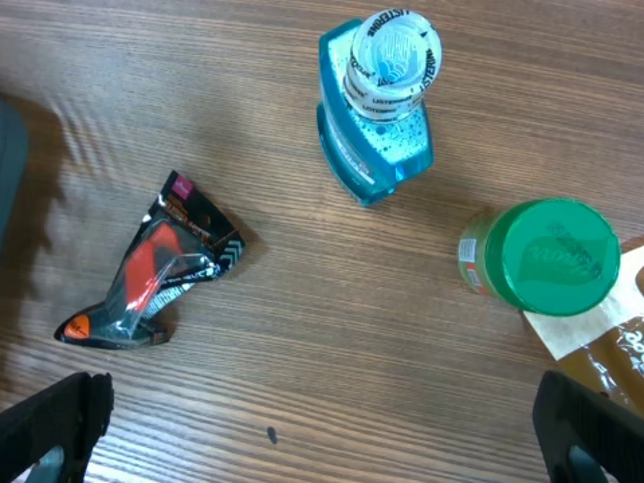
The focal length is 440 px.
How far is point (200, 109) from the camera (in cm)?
32.3
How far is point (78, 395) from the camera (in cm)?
8.8
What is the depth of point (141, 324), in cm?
29.6
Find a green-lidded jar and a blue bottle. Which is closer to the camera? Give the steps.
Green-lidded jar: at (540, 252), depth ≈ 23.5 cm
Blue bottle: at (381, 51), depth ≈ 14.6 cm
Comparison: 14.6 < 23.5
Closer to the camera: blue bottle
